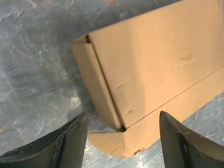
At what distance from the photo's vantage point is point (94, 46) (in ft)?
0.513

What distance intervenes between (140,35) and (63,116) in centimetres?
11.6

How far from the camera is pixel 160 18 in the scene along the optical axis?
0.185m

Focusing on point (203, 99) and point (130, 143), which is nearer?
point (130, 143)

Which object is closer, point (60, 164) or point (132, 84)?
point (60, 164)

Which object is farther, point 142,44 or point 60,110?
point 60,110

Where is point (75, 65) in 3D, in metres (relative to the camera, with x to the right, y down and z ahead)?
(-0.038, -0.019, 0.206)

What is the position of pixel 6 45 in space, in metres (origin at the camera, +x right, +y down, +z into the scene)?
(-0.092, -0.033, 0.174)

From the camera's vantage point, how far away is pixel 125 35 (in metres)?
0.169

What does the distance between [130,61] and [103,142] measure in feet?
0.292

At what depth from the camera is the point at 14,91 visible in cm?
18.2

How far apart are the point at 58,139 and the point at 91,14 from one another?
0.493 feet

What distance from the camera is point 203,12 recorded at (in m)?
0.212

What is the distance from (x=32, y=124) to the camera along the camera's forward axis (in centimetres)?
19.3

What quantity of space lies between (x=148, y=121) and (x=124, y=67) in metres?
0.063

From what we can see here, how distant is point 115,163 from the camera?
249 mm

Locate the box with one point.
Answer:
[157,62]

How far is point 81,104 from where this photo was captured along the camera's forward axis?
0.704 ft
